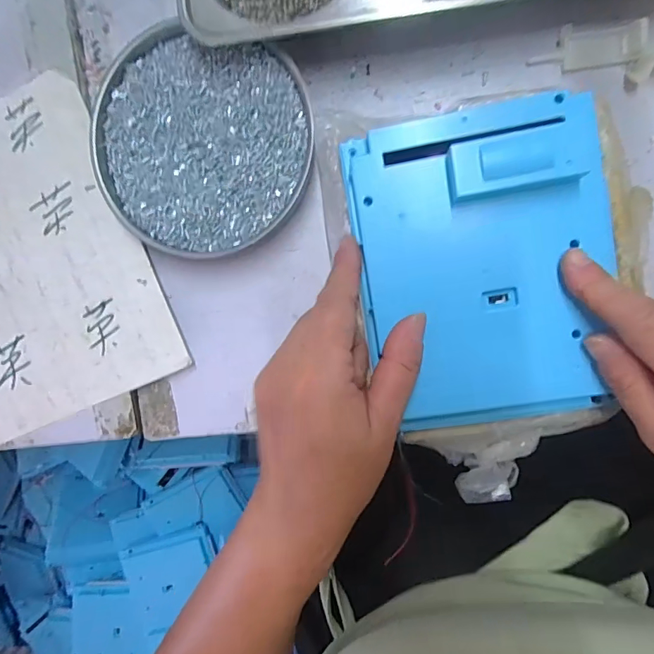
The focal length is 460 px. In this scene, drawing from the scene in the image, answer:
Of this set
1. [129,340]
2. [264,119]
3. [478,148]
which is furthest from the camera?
[129,340]

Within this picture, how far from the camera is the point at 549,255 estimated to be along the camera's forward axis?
8.85 inches

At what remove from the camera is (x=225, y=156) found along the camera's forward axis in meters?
0.289

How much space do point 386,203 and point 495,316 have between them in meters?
0.081

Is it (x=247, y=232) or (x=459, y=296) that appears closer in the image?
(x=459, y=296)

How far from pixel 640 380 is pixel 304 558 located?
17.8 cm

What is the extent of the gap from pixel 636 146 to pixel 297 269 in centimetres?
21.7

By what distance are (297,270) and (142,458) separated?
0.509 m

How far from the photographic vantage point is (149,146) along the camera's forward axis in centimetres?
29.3

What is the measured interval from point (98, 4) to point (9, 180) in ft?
0.422

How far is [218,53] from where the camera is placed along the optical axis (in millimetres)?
280

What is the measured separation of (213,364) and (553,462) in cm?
27.0

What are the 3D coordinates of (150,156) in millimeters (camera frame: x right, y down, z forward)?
(-110, -106, 294)

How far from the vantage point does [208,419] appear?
317mm

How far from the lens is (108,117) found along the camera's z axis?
292 millimetres

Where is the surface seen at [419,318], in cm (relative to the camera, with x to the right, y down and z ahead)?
(4.7, -0.4, 22.9)

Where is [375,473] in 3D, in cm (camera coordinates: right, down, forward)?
(2.4, 7.3, 22.4)

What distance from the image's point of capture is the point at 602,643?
19.4cm

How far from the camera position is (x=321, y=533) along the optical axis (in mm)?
215

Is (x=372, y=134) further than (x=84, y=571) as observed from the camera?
No

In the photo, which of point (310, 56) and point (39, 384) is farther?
point (39, 384)

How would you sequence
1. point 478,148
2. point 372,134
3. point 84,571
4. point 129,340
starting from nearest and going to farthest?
point 478,148 < point 372,134 < point 129,340 < point 84,571

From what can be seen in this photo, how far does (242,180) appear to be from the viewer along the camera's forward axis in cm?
28.9
